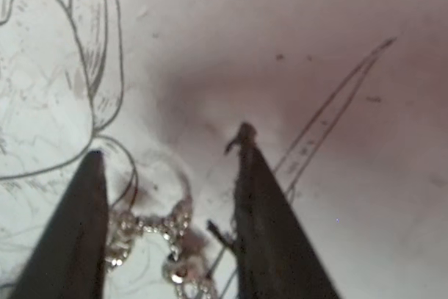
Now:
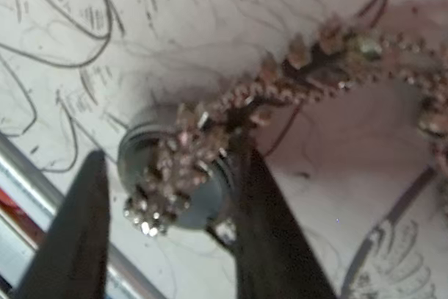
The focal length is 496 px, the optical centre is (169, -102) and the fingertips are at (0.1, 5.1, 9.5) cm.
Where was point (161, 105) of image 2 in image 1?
[1, 283]
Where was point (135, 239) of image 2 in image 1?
out of view
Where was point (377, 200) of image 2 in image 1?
out of view
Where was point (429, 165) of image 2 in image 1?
out of view
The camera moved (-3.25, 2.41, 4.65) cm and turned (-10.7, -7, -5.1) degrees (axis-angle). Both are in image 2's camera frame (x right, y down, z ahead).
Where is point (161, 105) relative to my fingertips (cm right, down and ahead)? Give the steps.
In image 1: (1, 283)
Lens distortion: small
With the camera's turn undone = (1, 283) rotated by (10.7, 7, 5.1) degrees = (56, 131)
Disparity in x = 56 - 161 = -105 px
Pixels from centre = 56 - 169 = -113 px
Depth = (focal length * move right - pixels from centre * move ahead) / disparity = (496 * (-3.25) - (-113) * 4.65) / (-105) = (-1612 - (-525.45)) / (-105) = -1086.55 / (-105) = 10.3 cm
Right of the camera: about -0.2 cm
Down from the camera: about 4.0 cm
From the fingertips = (right, down, depth) - fingertips = (-0.2, 4.0, 10.3) - (0.1, 5.1, 9.5) = (-0.3, -1.1, 0.8) cm
Is that point where the fingertips would close? maybe
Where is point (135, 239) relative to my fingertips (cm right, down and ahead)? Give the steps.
In image 1: out of view, so can't triangulate
Estimated depth: about 12.2 cm
Right of the camera: about -0.8 cm
Down from the camera: about 7.8 cm
From the fingertips = (right, down, depth) - fingertips = (-0.8, 7.8, 12.2) - (0.1, 5.1, 9.5) = (-0.9, 2.7, 2.7) cm
Is that point where the fingertips would close? no
